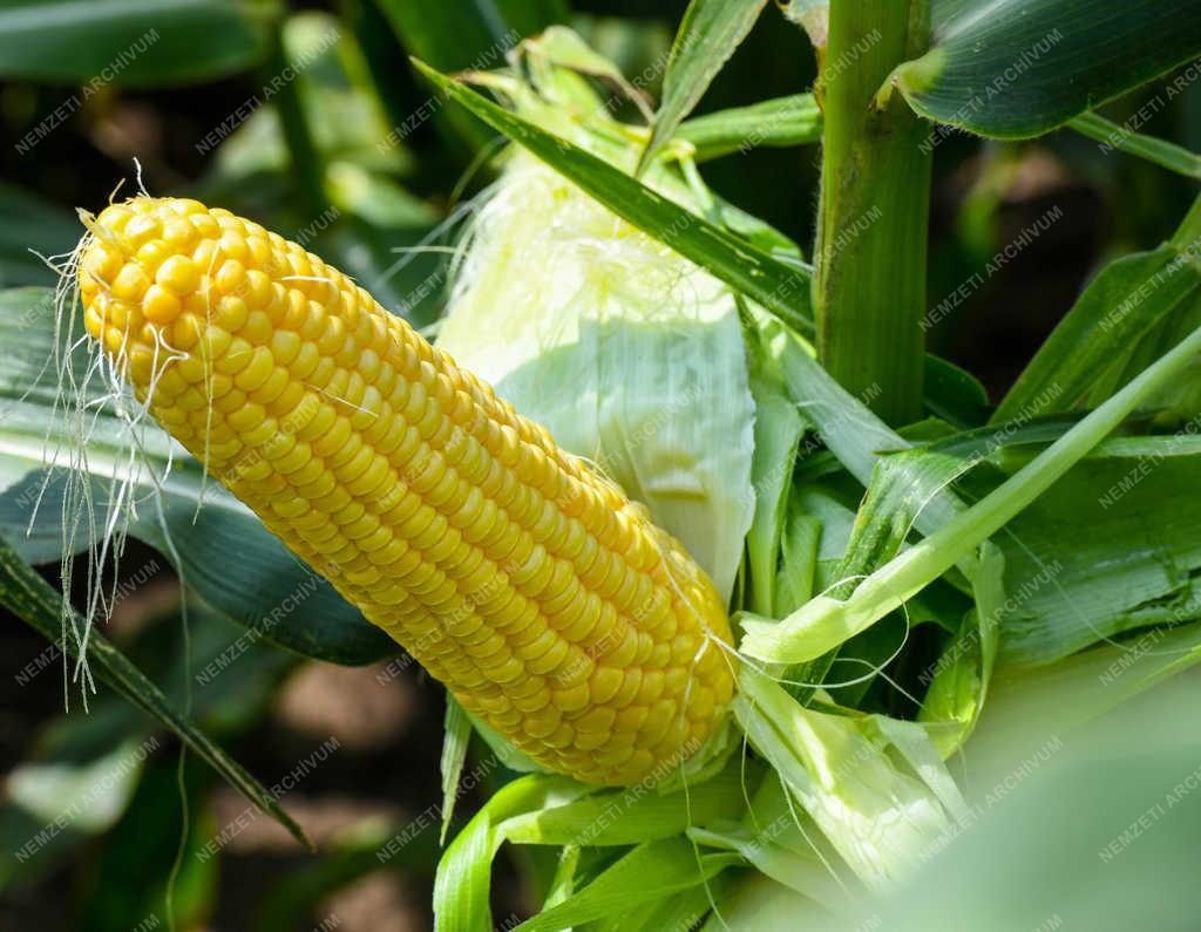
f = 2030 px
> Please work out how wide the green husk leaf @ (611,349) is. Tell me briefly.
About 6cm.
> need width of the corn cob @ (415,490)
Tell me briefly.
roughly 5cm
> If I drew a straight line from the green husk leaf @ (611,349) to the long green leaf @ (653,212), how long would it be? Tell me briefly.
roughly 4cm
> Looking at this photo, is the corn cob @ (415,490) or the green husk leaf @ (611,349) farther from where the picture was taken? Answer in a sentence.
The green husk leaf is farther.
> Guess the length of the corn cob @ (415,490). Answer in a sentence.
I'd guess 17cm.
